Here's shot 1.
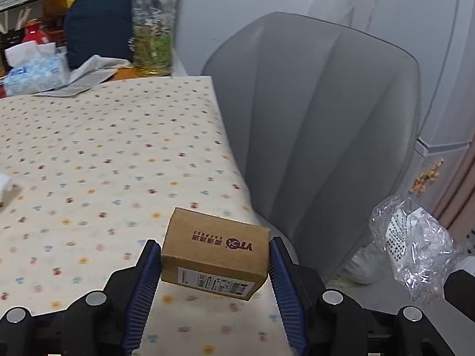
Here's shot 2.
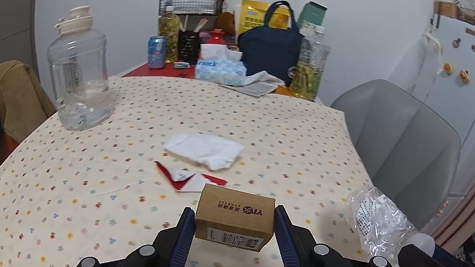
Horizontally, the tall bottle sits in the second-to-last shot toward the left.
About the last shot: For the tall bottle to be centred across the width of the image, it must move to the left.
